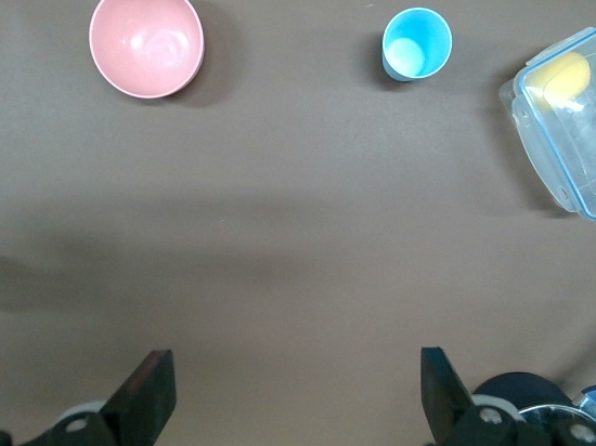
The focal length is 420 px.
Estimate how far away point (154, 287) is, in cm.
57.4
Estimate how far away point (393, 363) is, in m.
0.583
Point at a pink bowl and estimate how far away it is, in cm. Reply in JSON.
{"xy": [146, 37], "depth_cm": 52.1}
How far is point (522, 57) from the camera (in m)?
0.536
